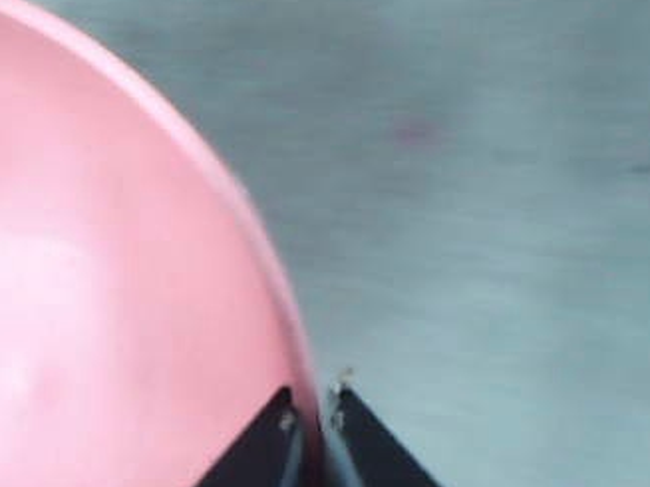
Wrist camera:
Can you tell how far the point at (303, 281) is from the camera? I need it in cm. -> 32.0 cm
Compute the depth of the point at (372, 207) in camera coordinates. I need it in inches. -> 12.8 in
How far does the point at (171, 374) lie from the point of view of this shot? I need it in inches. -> 7.2 in
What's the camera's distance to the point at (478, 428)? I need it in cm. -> 32.1 cm
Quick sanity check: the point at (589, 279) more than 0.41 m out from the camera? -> No
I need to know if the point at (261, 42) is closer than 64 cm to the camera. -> Yes
